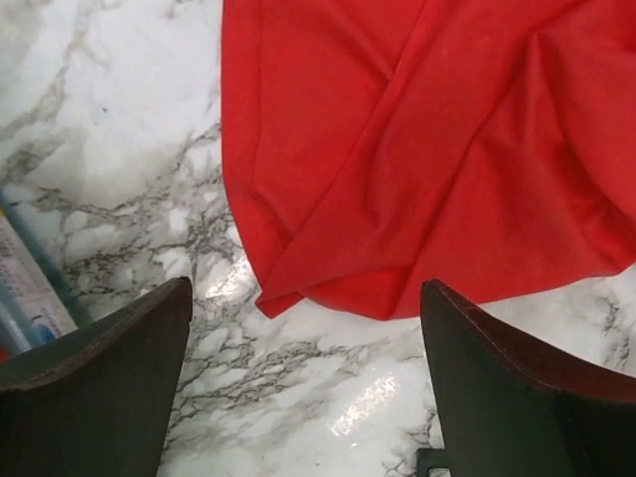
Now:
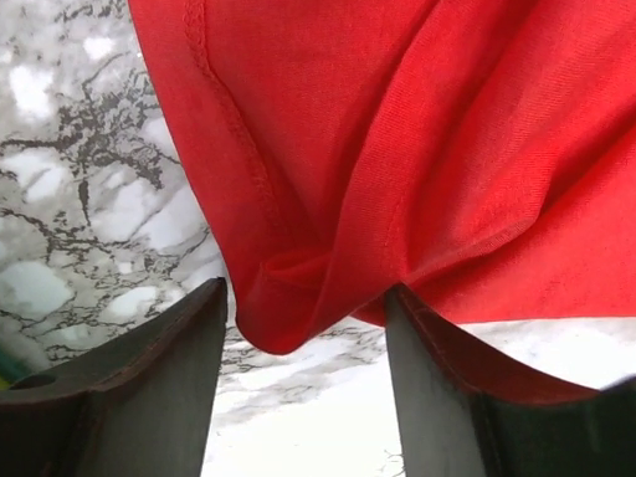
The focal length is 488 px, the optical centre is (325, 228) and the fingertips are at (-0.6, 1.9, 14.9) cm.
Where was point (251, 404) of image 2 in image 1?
[285, 423]
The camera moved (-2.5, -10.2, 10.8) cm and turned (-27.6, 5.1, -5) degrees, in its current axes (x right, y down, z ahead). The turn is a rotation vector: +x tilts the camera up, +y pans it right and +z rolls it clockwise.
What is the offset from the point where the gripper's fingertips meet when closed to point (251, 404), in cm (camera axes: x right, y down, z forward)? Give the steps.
In image 1: (285, 423)
Lens distortion: small
With the camera's turn undone = (285, 423) rotated by (27.6, -5.1, 5) degrees = (238, 173)
Disparity in y = 173 − 404 = -231 px
Pixels from centre = 173 − 228 = -55 px
Depth = (focal length × move down − pixels from centre × move ahead) ÷ disparity = (488 × (-10.2) − (-55) × 10.8) ÷ (-231) = (-4977.6 − (-594)) ÷ (-231) = -4383.6 ÷ (-231) = 19.0 cm
Right of the camera = (x − centre x) × depth ÷ focal length = (251 − 325) × 19.0 ÷ 488 = -2.9 cm
Down from the camera = (y − centre y) × depth ÷ focal length = (404 − 228) × 19.0 ÷ 488 = 6.9 cm
Offset = (right, down, depth) − fingertips = (-2.9, 6.9, 19.0) − (-0.6, 1.9, 14.9) = (-2.3, 5.0, 4.1) cm
Between the fingers? no
